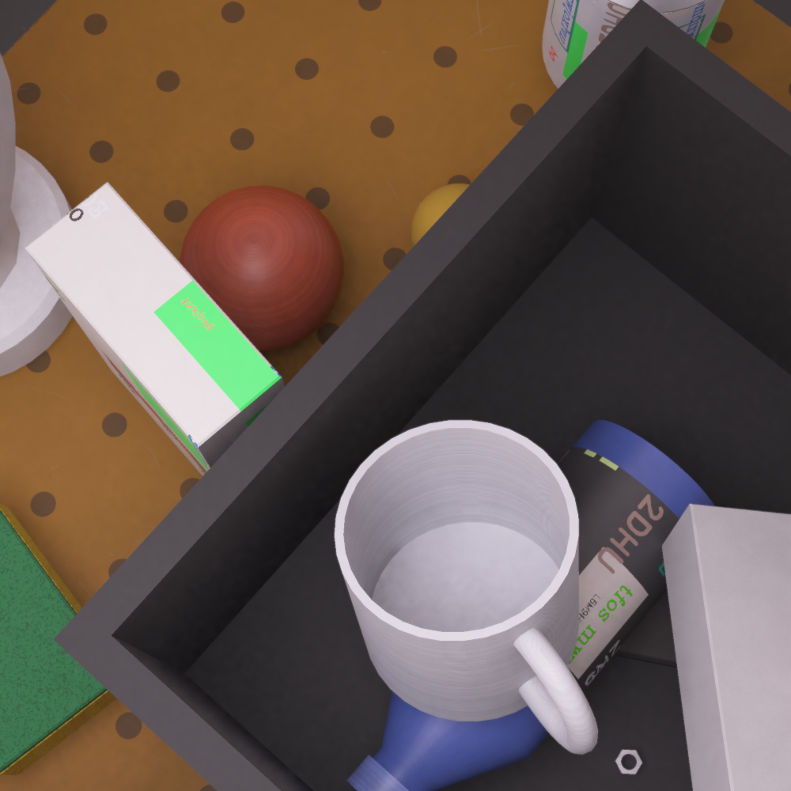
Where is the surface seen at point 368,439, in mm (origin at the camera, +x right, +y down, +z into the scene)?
(-11, 18, 625)

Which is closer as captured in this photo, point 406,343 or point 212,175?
point 406,343

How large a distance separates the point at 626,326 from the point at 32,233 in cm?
26.6

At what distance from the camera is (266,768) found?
521 mm

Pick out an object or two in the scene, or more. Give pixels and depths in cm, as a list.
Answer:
- ball (266, 263): 62.7 cm
- nut (635, 757): 63.6 cm

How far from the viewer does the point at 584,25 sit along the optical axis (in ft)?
2.120

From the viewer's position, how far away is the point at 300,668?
652mm

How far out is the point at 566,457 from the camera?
24.41 inches

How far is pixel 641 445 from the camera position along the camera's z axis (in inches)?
23.63

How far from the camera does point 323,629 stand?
0.656 m

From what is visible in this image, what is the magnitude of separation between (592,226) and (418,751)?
0.256 metres

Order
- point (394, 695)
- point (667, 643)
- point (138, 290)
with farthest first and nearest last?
1. point (667, 643)
2. point (394, 695)
3. point (138, 290)

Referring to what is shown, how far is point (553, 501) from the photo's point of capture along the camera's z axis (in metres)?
0.537

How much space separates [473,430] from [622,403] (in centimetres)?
16.5

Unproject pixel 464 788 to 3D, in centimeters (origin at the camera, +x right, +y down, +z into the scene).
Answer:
(2.9, 16.4, 63.9)

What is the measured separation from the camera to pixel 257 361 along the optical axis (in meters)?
0.519

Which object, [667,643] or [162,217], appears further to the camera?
[162,217]

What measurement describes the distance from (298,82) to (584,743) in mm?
360
